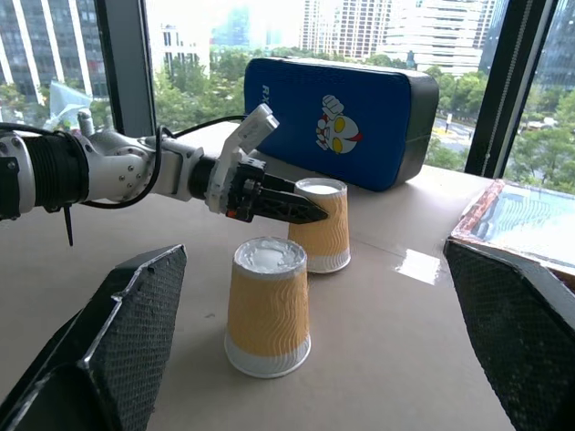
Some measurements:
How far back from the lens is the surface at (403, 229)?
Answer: approximately 49 centimeters
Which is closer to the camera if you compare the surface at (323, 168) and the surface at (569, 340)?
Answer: the surface at (569, 340)
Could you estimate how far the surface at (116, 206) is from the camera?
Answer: approximately 36 centimeters
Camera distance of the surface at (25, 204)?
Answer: approximately 28 centimeters
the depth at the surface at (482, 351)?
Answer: approximately 8 centimeters
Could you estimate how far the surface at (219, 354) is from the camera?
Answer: approximately 28 centimeters
